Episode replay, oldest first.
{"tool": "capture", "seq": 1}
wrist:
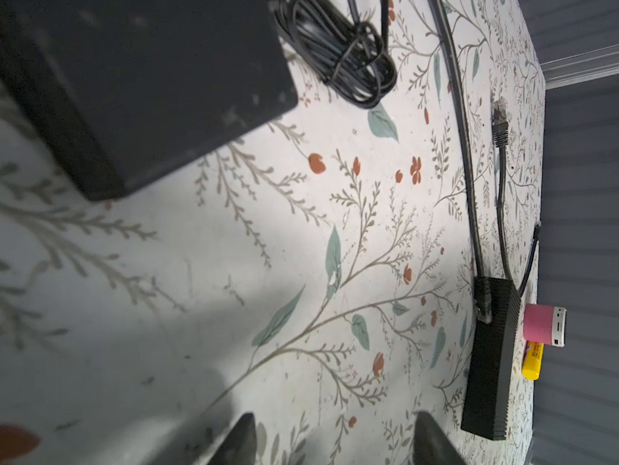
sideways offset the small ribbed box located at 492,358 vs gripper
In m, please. Just about 0.152 meters right.
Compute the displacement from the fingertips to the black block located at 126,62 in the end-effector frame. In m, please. 0.033 meters left, 0.090 meters up and 0.001 meters back in the gripper frame.
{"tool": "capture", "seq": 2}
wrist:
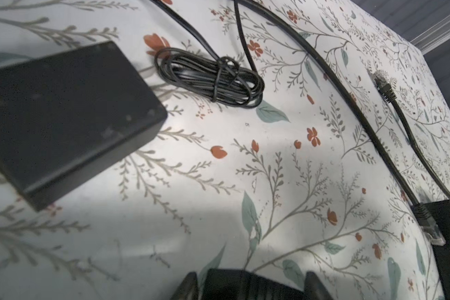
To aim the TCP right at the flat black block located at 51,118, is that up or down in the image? Direction: up.
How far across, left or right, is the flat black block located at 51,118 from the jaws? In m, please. 0.058 meters left, more or less.
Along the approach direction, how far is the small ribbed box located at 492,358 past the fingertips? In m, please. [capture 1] Roughly 0.164 meters.
